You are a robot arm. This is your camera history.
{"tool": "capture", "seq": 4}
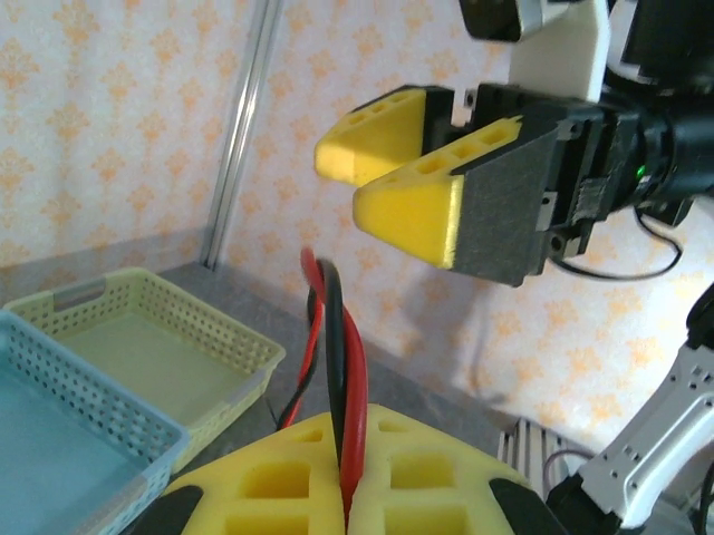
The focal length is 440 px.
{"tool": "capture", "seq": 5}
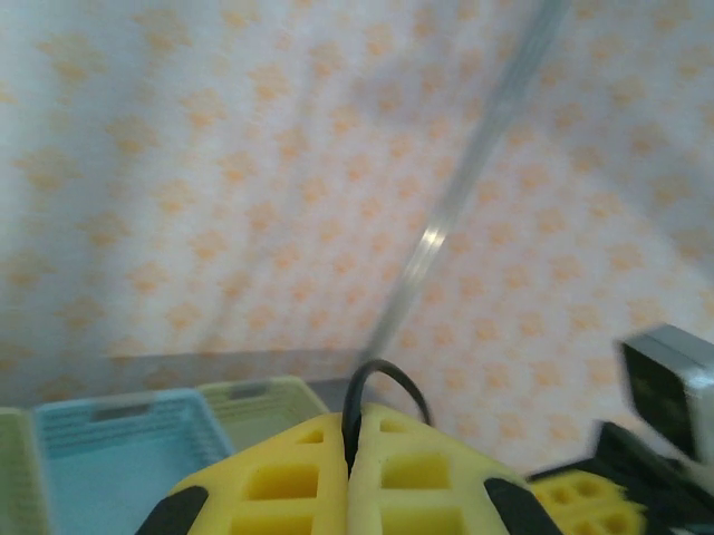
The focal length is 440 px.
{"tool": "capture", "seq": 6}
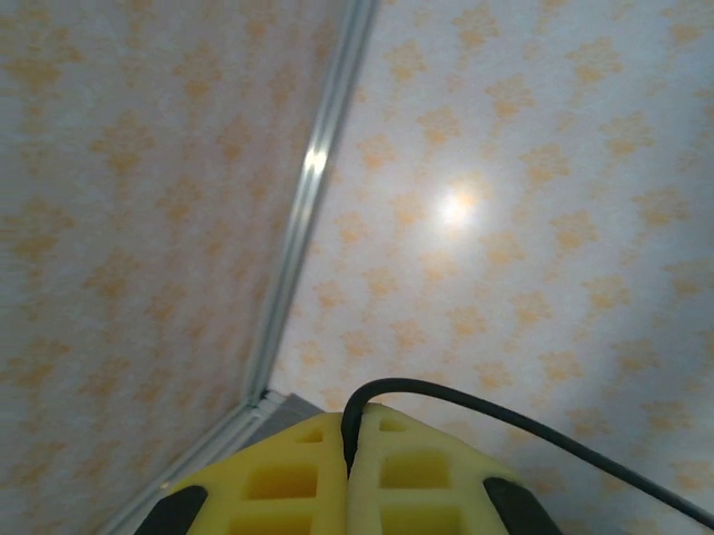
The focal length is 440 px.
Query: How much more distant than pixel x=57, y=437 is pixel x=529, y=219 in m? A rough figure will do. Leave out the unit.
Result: 0.15
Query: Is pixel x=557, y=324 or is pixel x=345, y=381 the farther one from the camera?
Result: pixel x=345, y=381
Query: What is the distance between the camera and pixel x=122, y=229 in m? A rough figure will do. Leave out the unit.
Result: 0.38
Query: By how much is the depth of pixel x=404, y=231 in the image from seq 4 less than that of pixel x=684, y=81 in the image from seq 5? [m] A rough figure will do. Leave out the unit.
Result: 0.54
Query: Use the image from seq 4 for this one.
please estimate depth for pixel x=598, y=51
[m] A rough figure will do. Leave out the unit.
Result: 0.16
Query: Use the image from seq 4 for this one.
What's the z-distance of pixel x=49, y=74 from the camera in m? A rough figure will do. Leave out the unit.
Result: 0.53
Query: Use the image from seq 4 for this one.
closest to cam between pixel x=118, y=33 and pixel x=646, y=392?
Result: pixel x=118, y=33
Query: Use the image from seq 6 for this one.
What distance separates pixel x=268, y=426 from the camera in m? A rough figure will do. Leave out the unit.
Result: 0.73
